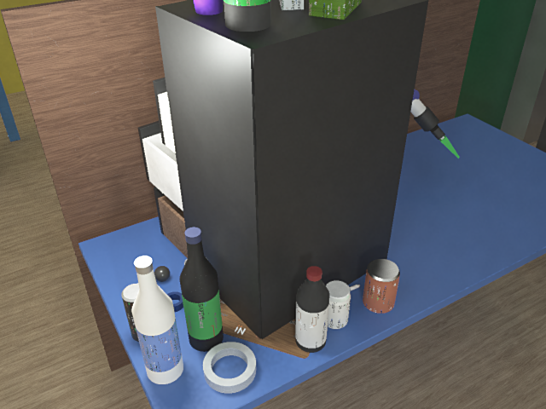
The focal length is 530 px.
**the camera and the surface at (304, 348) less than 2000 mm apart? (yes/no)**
yes

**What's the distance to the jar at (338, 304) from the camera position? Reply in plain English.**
I'd say 1128 mm.

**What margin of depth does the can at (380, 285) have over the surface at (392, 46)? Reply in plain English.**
Looks like 186 mm.

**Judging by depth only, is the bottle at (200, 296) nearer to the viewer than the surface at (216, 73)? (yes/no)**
no

